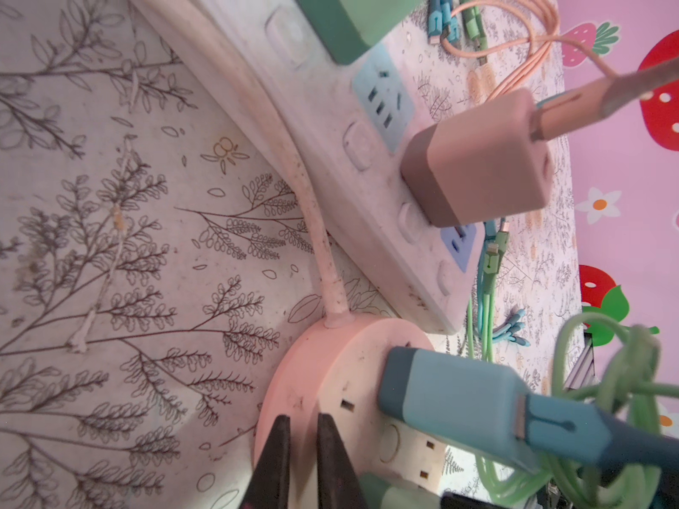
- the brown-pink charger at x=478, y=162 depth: 11.7 centimetres
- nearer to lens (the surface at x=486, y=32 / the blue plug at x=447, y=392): the blue plug at x=447, y=392
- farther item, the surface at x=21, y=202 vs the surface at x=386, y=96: the surface at x=386, y=96
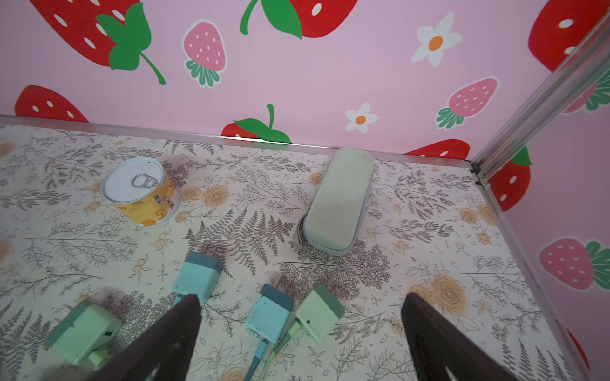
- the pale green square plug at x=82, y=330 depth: 22.1 centimetres
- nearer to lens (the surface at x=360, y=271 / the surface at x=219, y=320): the surface at x=219, y=320
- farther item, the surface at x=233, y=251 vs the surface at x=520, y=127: the surface at x=520, y=127
